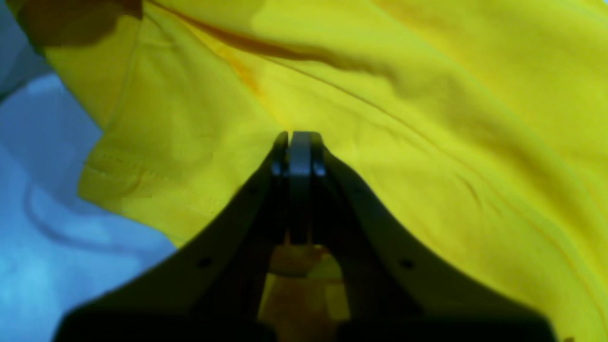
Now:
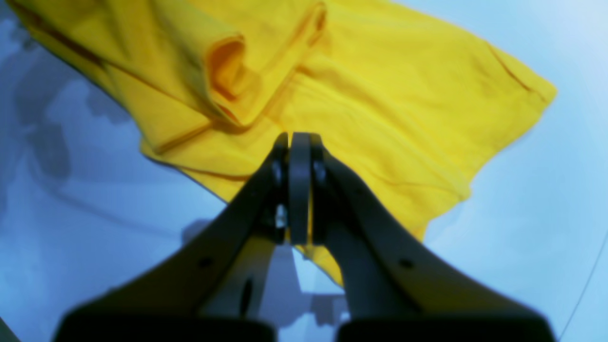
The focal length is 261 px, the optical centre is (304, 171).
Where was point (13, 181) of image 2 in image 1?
out of view
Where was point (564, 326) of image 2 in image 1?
out of view
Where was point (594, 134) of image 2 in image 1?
out of view
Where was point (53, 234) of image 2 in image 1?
out of view
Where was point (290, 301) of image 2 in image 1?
hidden
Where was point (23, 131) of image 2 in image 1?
out of view
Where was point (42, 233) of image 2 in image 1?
out of view
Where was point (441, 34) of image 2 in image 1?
out of view
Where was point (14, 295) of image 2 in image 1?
out of view
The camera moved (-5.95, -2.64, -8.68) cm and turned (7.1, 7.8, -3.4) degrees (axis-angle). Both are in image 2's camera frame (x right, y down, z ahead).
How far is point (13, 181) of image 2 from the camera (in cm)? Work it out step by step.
Match in image 1: out of view, so can't triangulate
Depth ≈ 19.1 cm
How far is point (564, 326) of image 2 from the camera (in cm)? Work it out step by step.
Match in image 1: out of view, so can't triangulate
Depth ≈ 19.3 cm
